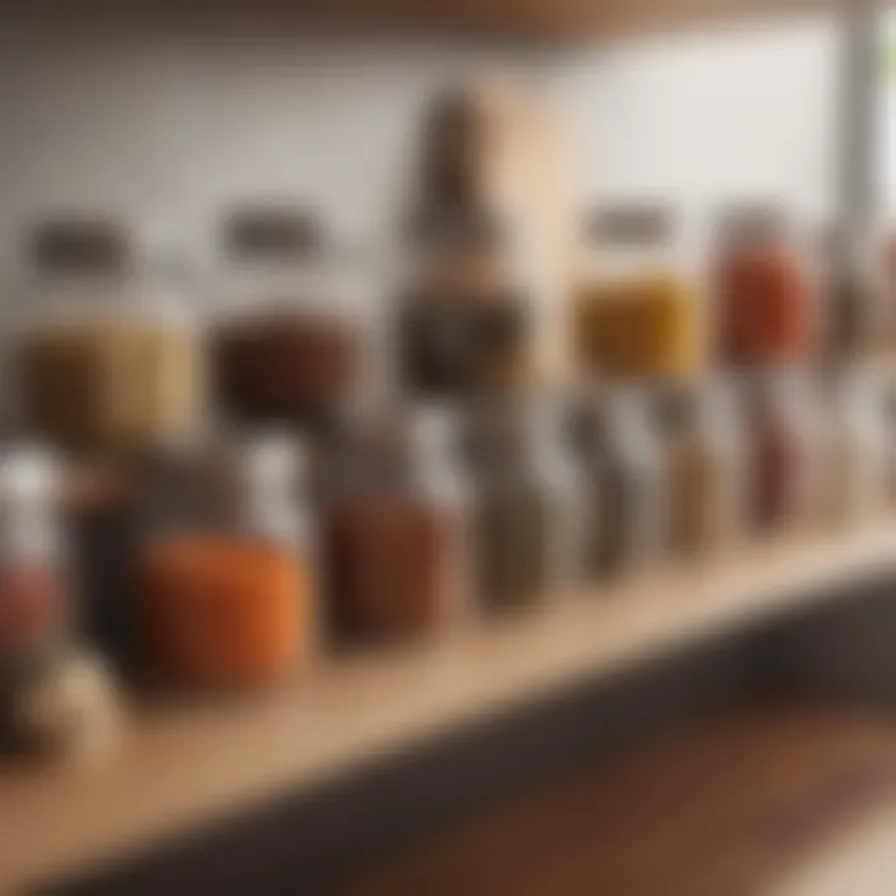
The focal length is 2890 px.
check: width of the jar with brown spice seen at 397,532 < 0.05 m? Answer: no
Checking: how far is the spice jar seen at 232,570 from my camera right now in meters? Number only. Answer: 1.48
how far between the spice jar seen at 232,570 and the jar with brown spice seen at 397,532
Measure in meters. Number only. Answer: 0.11
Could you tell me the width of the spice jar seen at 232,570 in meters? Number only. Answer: 0.09
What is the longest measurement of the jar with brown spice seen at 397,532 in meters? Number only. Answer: 0.12
